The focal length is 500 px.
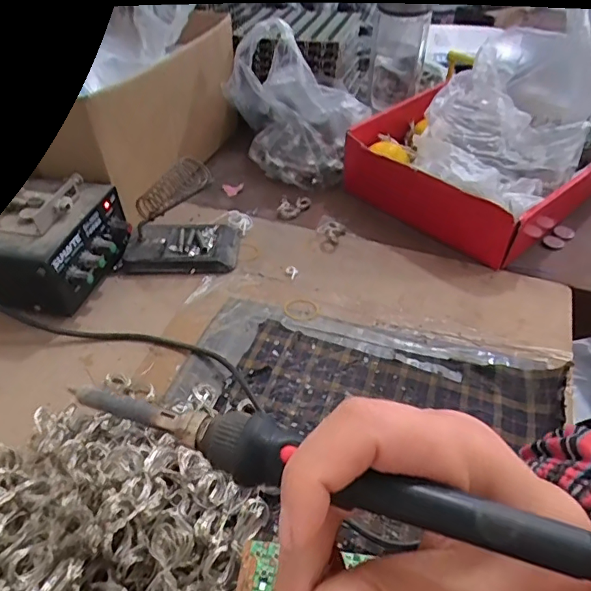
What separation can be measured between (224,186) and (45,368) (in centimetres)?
30.0

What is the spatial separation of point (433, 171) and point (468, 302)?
0.131 metres

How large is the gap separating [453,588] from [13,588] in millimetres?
207

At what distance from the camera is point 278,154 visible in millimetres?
602

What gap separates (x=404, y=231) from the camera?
528 millimetres

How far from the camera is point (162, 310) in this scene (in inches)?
17.54

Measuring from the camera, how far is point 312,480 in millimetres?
138

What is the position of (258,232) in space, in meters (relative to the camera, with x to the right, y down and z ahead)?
(-0.039, -0.067, 0.526)

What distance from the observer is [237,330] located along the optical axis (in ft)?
1.380

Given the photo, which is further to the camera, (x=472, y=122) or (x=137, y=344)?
(x=472, y=122)

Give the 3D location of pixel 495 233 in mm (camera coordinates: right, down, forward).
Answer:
(184, -56, 454)

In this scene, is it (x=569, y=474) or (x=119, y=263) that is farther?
(x=119, y=263)

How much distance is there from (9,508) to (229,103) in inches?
20.05

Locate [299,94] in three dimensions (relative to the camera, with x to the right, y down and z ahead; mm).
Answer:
(5, -220, 543)

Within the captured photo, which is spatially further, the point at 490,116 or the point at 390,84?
the point at 390,84

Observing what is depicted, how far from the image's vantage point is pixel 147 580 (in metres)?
0.272

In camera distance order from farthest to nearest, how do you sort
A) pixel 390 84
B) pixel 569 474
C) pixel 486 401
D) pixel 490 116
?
pixel 390 84 > pixel 490 116 > pixel 486 401 > pixel 569 474

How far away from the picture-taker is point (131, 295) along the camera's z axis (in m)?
0.464

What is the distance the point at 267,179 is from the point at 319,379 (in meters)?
0.314

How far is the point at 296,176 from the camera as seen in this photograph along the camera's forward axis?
1.934ft

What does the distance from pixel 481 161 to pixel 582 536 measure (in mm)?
404

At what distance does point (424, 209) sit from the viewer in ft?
1.625

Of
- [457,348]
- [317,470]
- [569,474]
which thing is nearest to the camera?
[317,470]
